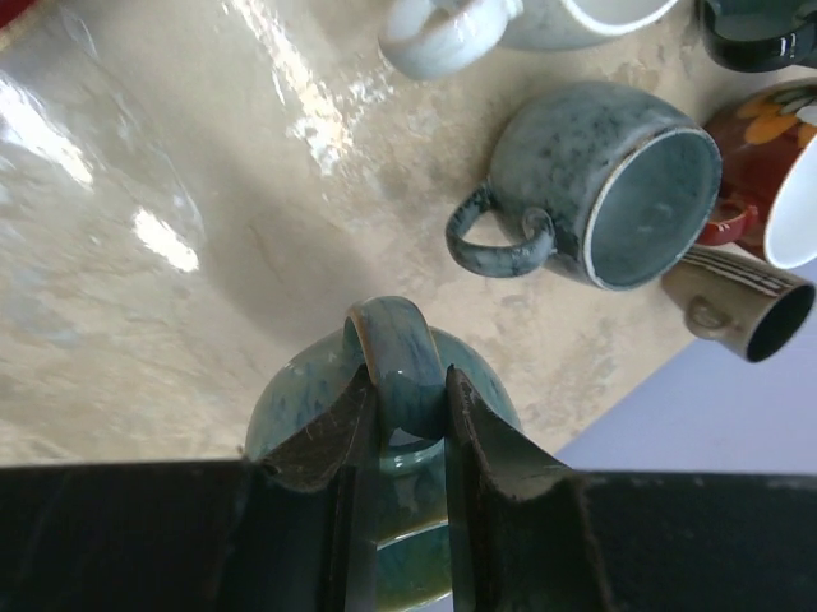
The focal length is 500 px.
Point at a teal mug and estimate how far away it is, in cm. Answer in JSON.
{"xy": [406, 356], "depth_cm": 12.5}
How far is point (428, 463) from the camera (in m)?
0.131
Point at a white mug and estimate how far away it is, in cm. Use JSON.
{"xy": [424, 50], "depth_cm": 16.0}
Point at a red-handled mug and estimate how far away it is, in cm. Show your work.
Location: (764, 213)
Opposite edges: (757, 94), (757, 255)
Span in pixels = 255 - 94 = 161 px
True span ≈ 9.6 cm
Distance from the camera = focal length * true span / span in pixels = 500 * 9.6 / 161 = 29.8 cm
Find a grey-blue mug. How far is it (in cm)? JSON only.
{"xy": [603, 185], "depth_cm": 20.4}
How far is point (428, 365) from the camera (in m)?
0.126
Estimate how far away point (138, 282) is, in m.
0.230
